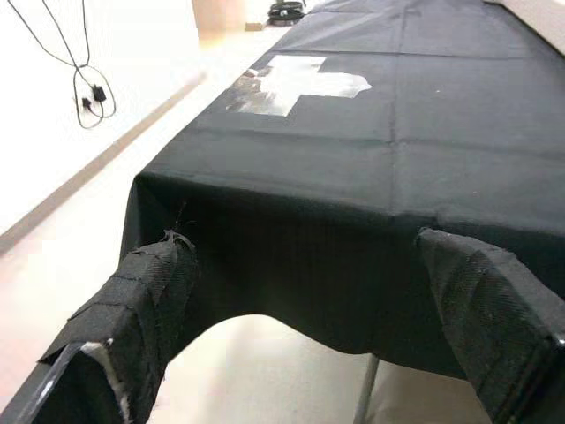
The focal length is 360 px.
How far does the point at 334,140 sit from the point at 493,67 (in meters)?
0.209

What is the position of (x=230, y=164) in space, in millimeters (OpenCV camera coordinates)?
(-35, -31, 223)

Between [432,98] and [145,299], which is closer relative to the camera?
[145,299]

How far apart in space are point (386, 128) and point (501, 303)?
199 mm

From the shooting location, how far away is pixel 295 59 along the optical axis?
1.231 ft

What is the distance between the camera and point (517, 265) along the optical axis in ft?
0.246

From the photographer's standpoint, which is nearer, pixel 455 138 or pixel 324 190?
pixel 324 190

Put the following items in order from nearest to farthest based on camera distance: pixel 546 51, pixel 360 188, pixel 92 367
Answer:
pixel 92 367, pixel 360 188, pixel 546 51

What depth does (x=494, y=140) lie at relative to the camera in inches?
9.18

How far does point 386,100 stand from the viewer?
0.290 meters

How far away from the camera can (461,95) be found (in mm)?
292

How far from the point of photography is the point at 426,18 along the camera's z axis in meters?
0.497

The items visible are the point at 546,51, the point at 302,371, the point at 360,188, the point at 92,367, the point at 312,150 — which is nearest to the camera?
the point at 92,367

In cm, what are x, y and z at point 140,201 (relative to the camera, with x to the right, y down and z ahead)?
(-9.0, -0.8, 21.9)

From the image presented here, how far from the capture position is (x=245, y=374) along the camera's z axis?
0.820 meters

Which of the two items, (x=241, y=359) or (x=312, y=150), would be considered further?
(x=241, y=359)

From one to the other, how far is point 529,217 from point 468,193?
30 millimetres

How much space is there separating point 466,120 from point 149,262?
250mm

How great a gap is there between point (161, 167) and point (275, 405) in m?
0.699

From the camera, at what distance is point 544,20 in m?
0.407

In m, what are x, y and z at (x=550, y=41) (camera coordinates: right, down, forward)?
(0.275, -0.183, 0.380)

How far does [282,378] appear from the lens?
0.810 meters

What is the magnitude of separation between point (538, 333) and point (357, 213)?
0.410 feet
